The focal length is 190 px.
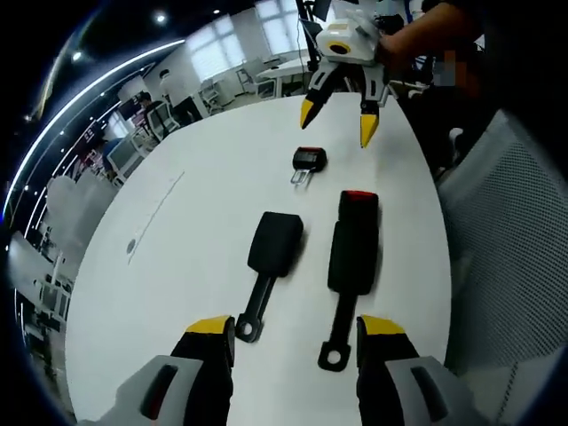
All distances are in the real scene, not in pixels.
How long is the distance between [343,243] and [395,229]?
0.273ft

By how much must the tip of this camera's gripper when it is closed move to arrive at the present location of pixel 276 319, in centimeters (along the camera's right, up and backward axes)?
(-2.0, -4.4, -7.2)

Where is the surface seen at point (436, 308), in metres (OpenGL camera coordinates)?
(0.160, -0.091, -0.148)

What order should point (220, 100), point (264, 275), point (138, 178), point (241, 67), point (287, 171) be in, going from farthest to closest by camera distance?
point (220, 100) → point (241, 67) → point (138, 178) → point (287, 171) → point (264, 275)

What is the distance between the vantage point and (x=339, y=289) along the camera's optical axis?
175mm

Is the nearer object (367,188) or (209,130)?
(367,188)

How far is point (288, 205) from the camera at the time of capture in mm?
273

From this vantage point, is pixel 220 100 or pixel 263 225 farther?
pixel 220 100

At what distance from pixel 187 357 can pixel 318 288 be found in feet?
0.52

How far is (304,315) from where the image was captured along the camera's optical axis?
18.4cm

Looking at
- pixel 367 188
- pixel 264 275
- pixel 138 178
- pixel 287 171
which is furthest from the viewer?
pixel 138 178

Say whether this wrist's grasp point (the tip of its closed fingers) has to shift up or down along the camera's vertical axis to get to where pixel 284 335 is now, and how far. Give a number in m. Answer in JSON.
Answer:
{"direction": "down", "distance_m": 0.057}

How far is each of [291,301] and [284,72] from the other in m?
2.12

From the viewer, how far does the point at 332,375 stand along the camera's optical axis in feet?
0.46

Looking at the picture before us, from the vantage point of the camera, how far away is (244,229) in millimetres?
266

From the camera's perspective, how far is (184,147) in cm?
55.2

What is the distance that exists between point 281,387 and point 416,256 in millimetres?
212

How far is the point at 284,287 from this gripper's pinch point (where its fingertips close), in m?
0.09

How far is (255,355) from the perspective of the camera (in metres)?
0.17

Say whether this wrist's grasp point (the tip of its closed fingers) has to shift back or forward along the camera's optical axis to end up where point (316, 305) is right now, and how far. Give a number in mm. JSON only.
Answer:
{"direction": "forward", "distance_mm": 72}

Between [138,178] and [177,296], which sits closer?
[177,296]

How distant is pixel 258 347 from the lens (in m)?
0.17

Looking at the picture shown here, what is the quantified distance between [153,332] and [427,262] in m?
0.40

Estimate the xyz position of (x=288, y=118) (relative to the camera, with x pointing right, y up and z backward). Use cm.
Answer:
(-0.8, 30.4, -47.2)

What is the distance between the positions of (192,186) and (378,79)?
0.40 m

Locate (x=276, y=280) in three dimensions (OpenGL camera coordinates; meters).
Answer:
(-0.018, -0.063, -0.214)

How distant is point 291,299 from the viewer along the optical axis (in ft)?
0.65
